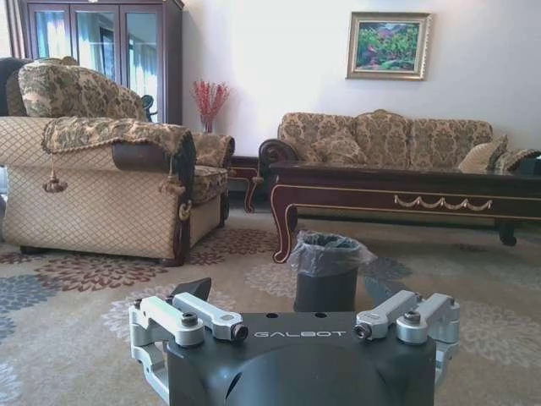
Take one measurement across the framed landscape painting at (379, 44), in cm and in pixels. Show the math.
Real size ≈ 76.4 cm
Edge pixels: (349, 44), (427, 46)
Size in pixels = √((427 − 349)² + (46 − 44)²) = 78 px
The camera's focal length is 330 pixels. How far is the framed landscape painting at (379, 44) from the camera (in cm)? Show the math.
Depth = focal length × real size ÷ size in pixels = 330 × 76.4 ÷ 78 = 323.2 cm
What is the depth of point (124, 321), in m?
0.95
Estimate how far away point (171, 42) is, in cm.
325.9
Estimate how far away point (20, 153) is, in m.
1.39
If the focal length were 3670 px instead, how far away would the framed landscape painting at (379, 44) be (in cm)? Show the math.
Depth = focal length × real size ÷ size in pixels = 3670 × 76.4 ÷ 78 = 3594.7 cm
